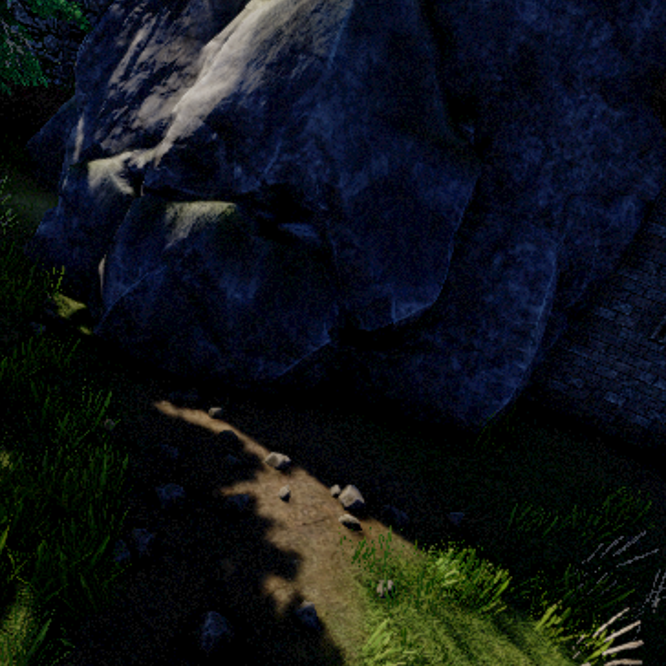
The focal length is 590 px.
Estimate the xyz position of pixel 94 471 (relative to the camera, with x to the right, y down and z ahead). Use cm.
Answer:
(-241, 139, 557)

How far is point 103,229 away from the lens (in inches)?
343

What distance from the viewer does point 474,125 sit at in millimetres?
8830

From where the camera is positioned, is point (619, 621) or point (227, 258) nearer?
point (619, 621)

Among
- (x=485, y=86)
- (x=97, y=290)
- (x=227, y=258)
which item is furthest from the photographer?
(x=485, y=86)

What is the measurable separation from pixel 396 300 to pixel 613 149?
4.18 metres

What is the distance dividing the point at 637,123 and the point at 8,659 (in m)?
10.2

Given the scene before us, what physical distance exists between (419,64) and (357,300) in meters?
3.29

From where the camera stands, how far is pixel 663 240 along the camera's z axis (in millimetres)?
10027

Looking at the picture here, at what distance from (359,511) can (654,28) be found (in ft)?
26.9

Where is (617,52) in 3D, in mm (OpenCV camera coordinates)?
(4003, -4010, 9107)

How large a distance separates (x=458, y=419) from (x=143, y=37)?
7954 mm

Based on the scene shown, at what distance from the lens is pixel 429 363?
28.8 feet

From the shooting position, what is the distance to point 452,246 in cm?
849

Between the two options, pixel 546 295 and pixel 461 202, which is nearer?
pixel 461 202

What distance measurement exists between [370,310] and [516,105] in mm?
3733

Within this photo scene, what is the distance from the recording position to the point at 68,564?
178 inches

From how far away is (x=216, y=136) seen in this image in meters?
7.79

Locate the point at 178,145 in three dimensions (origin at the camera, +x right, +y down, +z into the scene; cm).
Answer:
(-218, -258, 802)

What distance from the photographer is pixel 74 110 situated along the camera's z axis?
1255 centimetres

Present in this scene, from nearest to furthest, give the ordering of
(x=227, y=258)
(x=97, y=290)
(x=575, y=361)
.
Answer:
(x=227, y=258), (x=97, y=290), (x=575, y=361)

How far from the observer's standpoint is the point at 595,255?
970 centimetres

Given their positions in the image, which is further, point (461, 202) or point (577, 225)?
point (577, 225)
